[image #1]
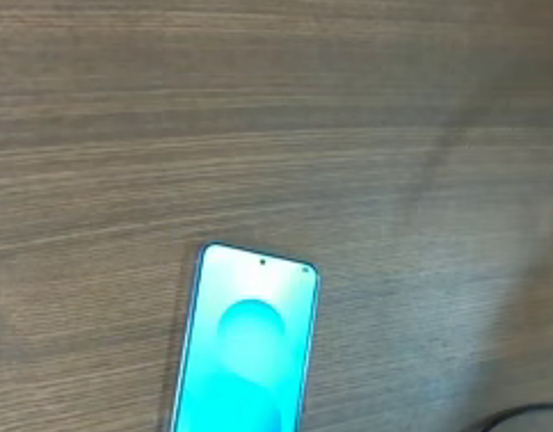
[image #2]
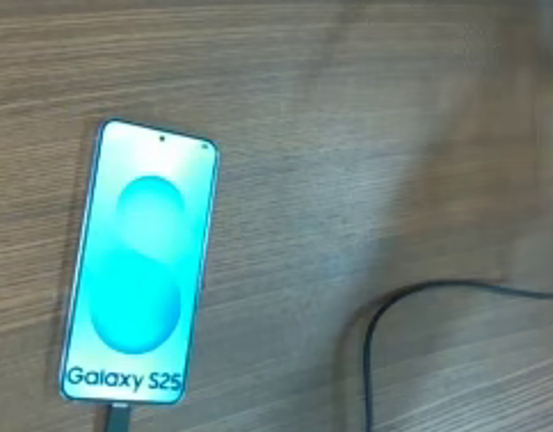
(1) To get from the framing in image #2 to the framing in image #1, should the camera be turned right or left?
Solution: Left.
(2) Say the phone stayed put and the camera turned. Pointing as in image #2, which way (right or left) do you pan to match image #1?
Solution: Left.
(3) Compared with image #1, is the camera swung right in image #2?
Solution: Yes.
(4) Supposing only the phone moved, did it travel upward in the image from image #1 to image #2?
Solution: Yes.
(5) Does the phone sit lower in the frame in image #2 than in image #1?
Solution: No.
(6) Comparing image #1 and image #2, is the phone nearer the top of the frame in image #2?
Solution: Yes.
